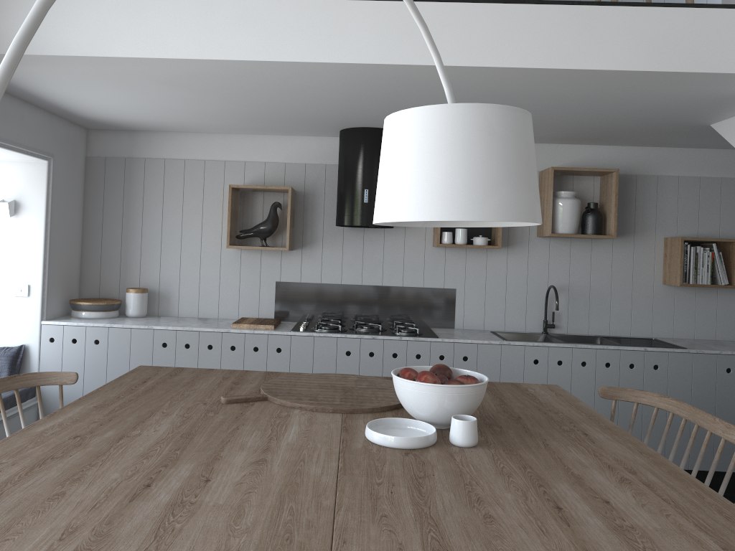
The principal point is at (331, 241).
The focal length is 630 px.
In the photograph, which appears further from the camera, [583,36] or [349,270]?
[349,270]

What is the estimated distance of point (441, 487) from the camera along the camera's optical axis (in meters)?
1.52

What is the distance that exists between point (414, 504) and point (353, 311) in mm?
3320

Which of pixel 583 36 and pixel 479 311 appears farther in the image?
pixel 479 311

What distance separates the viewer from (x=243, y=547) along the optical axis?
1182 millimetres

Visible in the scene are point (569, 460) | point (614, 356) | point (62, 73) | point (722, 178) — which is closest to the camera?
point (569, 460)

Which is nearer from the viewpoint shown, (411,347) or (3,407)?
(3,407)

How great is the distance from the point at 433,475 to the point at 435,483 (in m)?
0.06

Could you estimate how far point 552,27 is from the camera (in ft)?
9.26

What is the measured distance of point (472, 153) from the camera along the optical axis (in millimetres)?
1529

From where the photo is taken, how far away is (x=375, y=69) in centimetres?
294

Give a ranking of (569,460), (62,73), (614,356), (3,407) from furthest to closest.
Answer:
(614,356) > (62,73) > (3,407) > (569,460)

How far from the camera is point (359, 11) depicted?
2859 millimetres

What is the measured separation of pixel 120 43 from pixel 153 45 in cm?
15

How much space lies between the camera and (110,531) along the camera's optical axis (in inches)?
48.2

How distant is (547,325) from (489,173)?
3398mm

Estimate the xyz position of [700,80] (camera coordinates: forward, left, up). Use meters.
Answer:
(2.92, -1.70, 0.74)

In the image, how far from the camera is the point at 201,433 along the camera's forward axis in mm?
1881

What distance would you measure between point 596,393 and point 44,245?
12.4 feet

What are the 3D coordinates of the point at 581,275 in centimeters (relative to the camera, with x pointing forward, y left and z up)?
(467, -184, -25)

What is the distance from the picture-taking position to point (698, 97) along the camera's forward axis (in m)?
3.23

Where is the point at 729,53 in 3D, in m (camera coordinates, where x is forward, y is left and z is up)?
(2.79, -1.75, 0.83)

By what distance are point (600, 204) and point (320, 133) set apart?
2.12m
